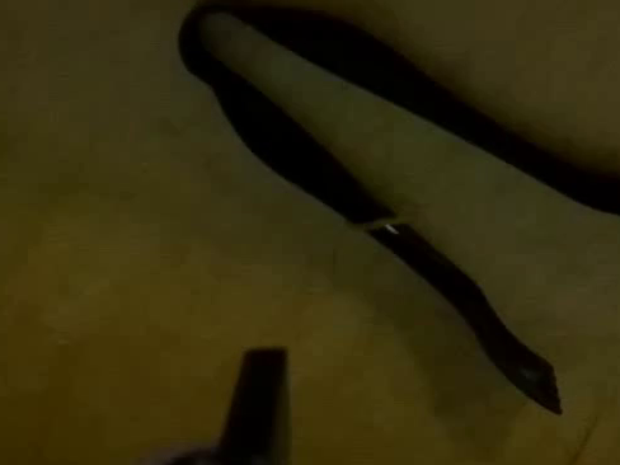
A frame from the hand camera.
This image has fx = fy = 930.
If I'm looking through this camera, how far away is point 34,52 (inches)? Point 34,52 sits about 10.3 in away.
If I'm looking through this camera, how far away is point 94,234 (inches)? Point 94,234 sits about 11.1 in away.
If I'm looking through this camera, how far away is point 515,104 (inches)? Point 515,104 sits about 10.7 in away.
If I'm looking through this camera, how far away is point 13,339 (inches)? Point 13,339 sits about 11.7 in away.
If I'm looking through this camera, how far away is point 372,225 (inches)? Point 372,225 sits about 10.9 in away.
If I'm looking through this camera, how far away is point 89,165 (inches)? Point 89,165 sits about 10.8 in away.
